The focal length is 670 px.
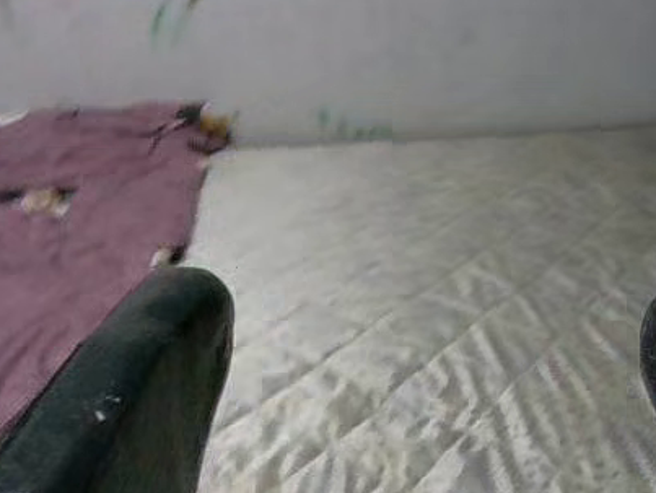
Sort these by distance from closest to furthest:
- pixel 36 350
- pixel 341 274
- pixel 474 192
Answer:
pixel 36 350, pixel 341 274, pixel 474 192

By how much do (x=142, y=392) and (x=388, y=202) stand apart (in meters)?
1.058

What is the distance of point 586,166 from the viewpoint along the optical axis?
122.4 centimetres

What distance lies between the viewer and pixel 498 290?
33.32 inches

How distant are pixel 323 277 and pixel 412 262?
12.9cm

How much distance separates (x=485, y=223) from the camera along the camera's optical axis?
102.9 cm

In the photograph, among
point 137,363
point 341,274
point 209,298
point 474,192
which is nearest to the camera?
point 137,363

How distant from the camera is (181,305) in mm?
89

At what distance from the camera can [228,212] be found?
43.74 inches

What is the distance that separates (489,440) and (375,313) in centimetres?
24.8

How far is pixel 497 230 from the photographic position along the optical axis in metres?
1.004

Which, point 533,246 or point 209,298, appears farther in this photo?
point 533,246

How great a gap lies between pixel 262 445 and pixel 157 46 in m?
0.947

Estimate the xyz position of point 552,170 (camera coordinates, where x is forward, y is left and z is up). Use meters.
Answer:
(1.217, -0.425, 0.145)

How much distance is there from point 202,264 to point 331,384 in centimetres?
33.2

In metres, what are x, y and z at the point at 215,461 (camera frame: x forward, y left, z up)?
(0.614, 0.102, -0.197)

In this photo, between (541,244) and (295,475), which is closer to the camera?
(295,475)

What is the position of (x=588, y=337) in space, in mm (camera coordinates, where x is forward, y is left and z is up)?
(743, -304, -107)

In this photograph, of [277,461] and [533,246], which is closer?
[277,461]

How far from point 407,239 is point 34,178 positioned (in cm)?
64.6

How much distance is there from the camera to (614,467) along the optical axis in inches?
22.23

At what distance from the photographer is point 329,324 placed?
80.0 cm

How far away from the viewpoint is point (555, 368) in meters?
0.697
